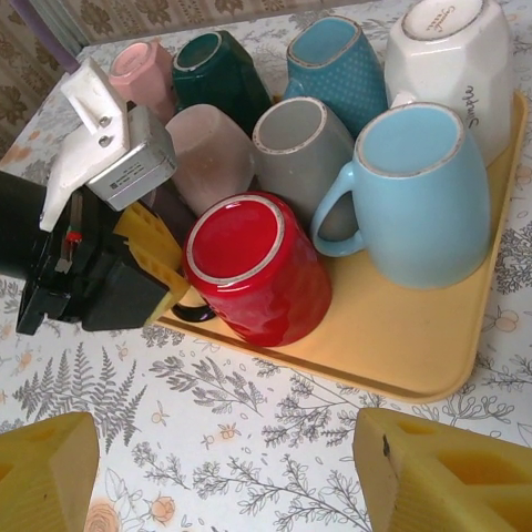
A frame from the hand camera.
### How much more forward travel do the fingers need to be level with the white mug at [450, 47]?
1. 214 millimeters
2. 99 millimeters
1.

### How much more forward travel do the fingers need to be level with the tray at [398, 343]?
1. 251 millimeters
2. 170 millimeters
2.

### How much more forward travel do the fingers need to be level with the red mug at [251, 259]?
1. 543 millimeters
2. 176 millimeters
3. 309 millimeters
2.

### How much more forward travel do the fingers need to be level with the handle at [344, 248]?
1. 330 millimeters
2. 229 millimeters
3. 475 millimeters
2.

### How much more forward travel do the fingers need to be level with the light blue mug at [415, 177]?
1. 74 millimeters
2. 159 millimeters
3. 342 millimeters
2.

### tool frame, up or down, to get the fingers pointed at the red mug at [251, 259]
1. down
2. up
1.

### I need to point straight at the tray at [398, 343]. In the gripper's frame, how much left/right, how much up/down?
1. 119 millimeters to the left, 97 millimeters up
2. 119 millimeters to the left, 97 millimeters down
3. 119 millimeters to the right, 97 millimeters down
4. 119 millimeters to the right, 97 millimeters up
3.

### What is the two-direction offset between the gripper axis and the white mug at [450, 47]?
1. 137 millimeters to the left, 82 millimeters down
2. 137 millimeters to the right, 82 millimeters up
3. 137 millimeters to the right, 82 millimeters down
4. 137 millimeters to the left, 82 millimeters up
2.

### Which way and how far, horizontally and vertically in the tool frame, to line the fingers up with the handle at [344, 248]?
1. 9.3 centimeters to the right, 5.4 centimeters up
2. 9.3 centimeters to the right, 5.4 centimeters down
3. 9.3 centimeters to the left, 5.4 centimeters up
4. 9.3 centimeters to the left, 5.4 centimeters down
2.

